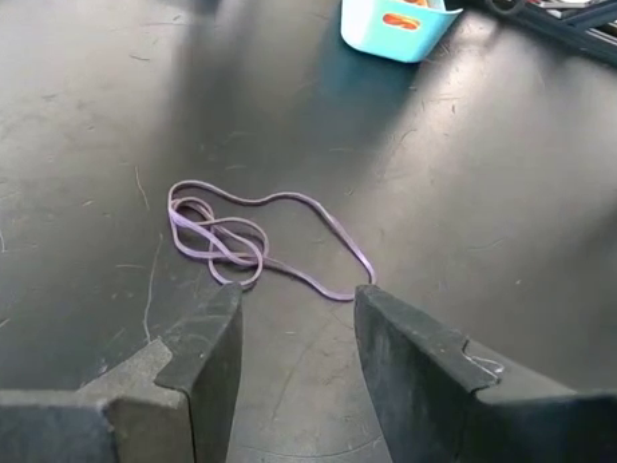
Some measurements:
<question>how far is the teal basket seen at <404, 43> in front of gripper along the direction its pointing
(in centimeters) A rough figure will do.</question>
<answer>33 centimeters.</answer>
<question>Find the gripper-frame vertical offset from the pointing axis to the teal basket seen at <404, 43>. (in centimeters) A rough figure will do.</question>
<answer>Up: 8 centimeters.</answer>
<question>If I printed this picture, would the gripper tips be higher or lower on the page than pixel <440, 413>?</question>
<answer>Higher.</answer>
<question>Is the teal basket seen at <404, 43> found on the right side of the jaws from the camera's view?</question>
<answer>Yes.</answer>
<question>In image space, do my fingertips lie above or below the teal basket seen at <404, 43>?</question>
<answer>Below.</answer>
